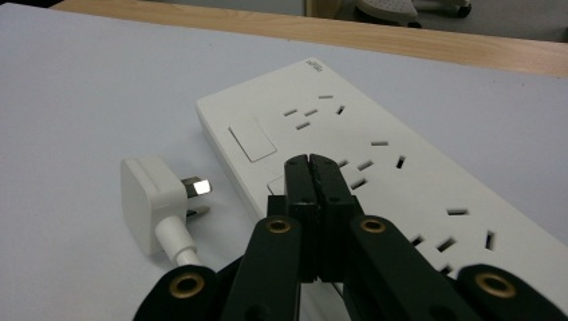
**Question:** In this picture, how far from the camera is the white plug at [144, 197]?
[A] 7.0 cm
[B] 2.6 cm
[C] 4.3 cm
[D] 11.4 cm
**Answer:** [D] 11.4 cm

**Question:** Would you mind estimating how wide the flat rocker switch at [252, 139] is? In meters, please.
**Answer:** 0.014 m

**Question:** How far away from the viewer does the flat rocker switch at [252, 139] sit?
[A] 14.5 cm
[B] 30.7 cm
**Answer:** [A] 14.5 cm

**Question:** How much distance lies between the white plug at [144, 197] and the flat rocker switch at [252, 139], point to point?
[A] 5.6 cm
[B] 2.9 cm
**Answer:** [A] 5.6 cm

